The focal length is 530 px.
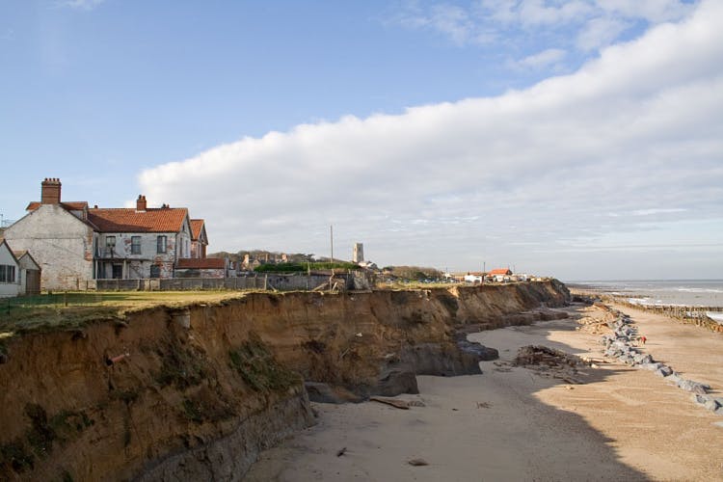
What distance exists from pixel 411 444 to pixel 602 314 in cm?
6252

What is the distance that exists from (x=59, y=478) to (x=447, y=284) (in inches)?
2206

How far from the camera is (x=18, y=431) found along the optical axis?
28.4 ft

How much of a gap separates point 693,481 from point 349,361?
12.8 metres

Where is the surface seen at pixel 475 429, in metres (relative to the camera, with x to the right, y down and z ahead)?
(3.95, 6.52, 18.41)

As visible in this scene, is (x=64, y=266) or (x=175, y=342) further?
(x=64, y=266)

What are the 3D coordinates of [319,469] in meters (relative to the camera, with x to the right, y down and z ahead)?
(-1.10, 6.03, 14.02)

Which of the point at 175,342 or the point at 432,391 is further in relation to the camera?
the point at 432,391

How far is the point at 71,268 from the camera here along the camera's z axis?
123 ft

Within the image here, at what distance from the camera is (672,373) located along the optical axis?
29641mm

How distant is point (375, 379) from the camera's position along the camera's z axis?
2266 cm

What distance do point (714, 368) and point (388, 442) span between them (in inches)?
1042

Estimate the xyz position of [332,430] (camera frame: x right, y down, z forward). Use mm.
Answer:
(-950, 6123, 17203)

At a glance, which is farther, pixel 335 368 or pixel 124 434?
pixel 335 368

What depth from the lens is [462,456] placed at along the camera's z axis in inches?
615

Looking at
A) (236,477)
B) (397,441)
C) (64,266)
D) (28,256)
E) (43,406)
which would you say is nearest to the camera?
(43,406)

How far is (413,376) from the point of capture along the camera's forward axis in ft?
77.6

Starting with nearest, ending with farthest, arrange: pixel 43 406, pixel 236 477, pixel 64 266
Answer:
pixel 43 406
pixel 236 477
pixel 64 266

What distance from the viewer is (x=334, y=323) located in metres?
24.1

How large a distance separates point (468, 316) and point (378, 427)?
34469 mm

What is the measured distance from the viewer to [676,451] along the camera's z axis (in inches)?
667

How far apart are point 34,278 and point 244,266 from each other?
3107 cm

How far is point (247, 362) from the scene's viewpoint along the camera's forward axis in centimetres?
1698
